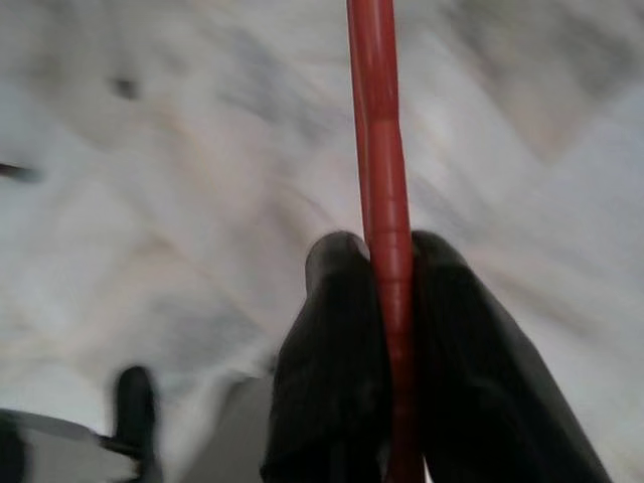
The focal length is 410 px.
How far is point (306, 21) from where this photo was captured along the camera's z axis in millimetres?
713

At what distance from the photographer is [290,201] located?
25.76 inches

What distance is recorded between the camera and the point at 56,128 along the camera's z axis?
0.725 m

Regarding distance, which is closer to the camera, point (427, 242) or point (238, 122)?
point (427, 242)

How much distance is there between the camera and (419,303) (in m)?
0.068

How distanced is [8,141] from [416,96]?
2.382ft

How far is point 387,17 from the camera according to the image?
0.083 metres

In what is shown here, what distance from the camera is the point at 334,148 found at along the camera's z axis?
65.9 cm

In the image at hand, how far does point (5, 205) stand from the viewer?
2.353ft

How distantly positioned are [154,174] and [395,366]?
717 millimetres

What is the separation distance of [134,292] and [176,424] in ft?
0.722

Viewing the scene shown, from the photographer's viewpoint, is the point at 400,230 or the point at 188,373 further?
the point at 188,373

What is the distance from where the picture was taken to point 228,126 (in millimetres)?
698

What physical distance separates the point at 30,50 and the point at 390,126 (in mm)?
924

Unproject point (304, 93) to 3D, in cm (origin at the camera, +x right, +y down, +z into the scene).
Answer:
(-3.1, -24.8, 68.7)

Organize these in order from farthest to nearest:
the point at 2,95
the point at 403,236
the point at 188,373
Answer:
1. the point at 2,95
2. the point at 188,373
3. the point at 403,236

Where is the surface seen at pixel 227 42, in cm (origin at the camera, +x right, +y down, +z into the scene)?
(-16.9, -35.1, 72.1)

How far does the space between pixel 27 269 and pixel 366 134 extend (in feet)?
2.670

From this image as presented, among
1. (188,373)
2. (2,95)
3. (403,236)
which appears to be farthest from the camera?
(2,95)

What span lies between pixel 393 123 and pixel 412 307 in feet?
0.119

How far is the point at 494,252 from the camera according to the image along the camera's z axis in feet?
2.039

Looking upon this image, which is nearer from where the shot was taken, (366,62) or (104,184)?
(366,62)

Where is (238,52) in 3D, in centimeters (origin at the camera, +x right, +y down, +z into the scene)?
(-14.8, -33.1, 71.6)
